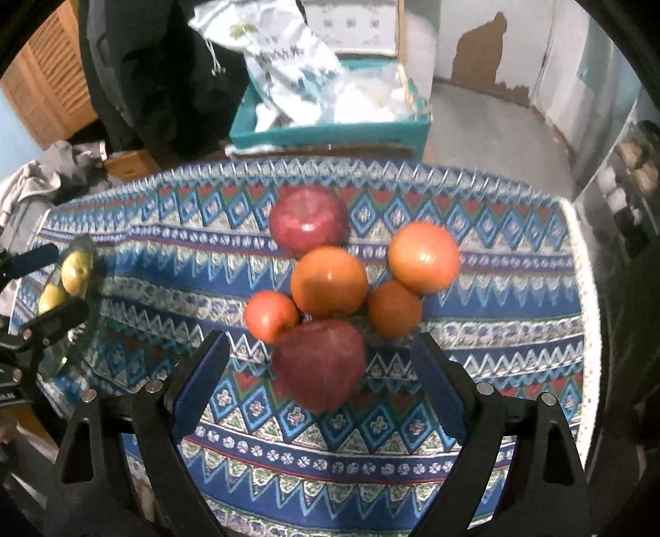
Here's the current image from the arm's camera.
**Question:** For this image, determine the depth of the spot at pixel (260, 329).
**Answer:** 7.8 in.

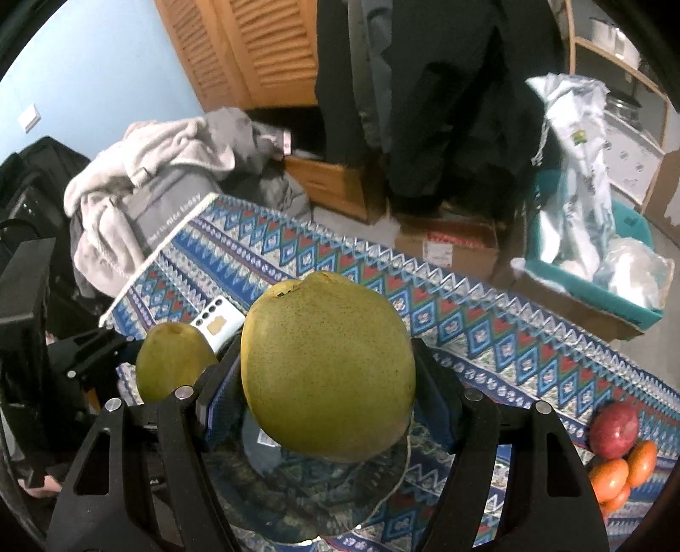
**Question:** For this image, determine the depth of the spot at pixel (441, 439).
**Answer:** 2.5 in.

